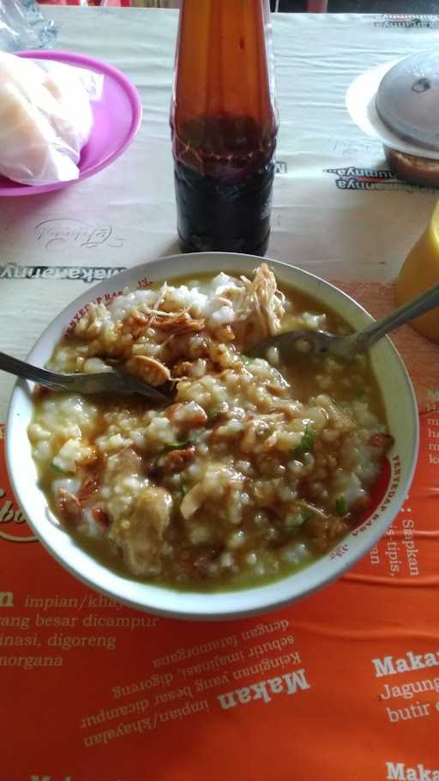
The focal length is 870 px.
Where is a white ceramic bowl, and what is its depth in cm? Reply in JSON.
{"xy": [222, 599], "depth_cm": 35.0}
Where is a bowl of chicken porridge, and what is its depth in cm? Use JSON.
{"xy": [215, 438], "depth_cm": 38.8}
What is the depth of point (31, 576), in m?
0.405
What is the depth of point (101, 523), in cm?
37.2
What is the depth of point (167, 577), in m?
0.362
